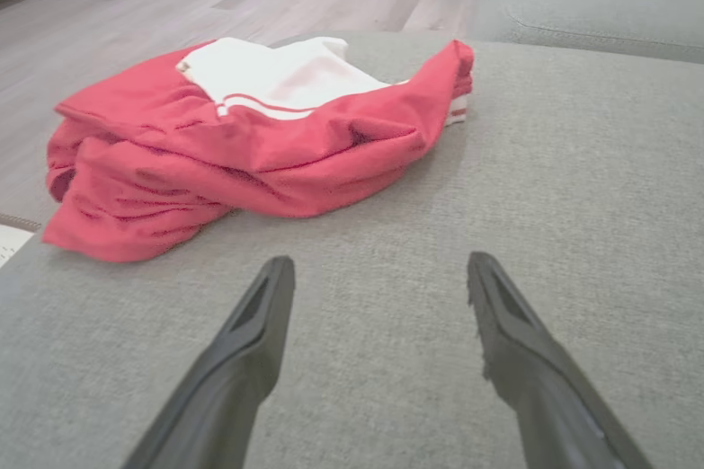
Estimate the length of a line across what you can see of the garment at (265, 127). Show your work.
True size ≈ 26.5 cm
Endpoints: (48, 184), (469, 75)
Size in the image = √((469 - 48)² + (184 - 75)²) = 435 px
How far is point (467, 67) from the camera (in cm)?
27.2
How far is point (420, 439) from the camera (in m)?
0.150
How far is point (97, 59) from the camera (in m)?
1.253
